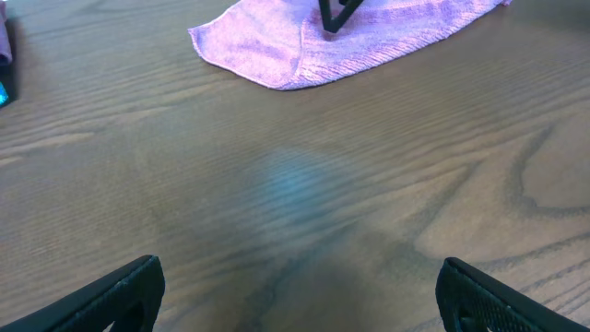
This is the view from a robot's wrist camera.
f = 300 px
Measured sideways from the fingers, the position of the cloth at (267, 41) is 3.2cm left.
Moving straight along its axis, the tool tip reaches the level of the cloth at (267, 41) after 28.5cm.
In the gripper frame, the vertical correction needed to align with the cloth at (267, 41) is 5.1cm up.
